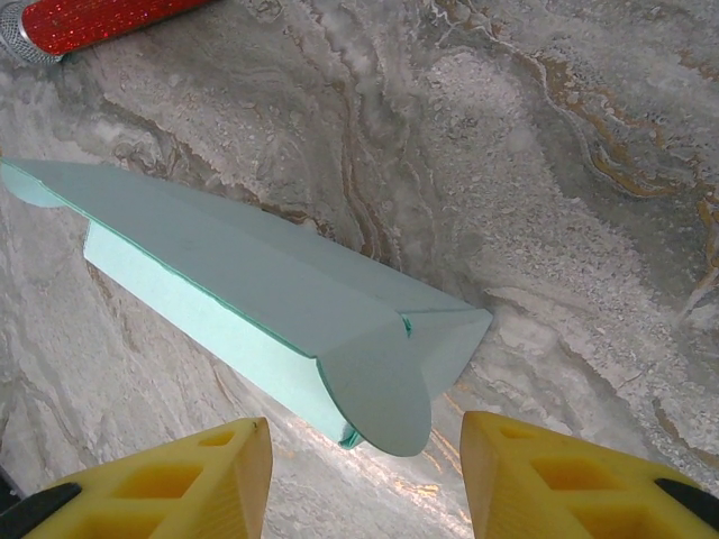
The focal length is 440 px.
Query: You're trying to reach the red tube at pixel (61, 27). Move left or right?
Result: Left.
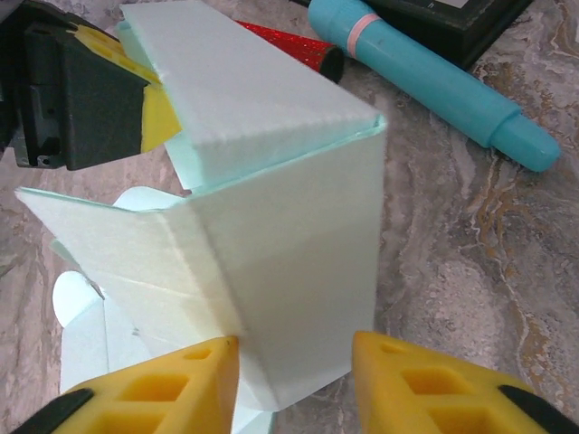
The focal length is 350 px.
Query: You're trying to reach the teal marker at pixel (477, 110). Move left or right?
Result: Right.
